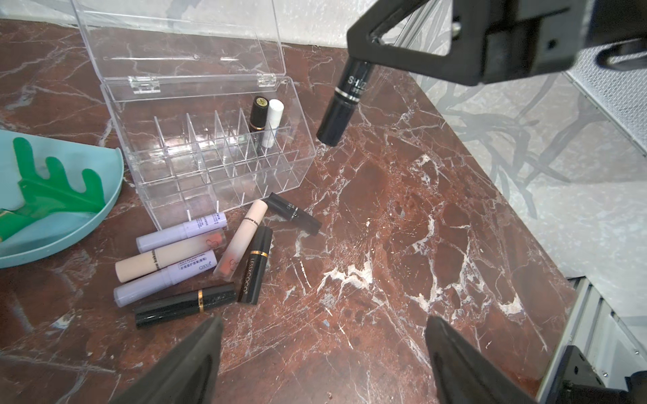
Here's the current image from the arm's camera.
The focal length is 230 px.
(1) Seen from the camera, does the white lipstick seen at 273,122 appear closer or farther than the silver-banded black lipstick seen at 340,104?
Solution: farther
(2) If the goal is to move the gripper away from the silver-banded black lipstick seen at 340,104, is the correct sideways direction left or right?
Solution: left
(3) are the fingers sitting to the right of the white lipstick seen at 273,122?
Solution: yes
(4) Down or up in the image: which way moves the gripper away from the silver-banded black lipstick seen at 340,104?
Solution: down
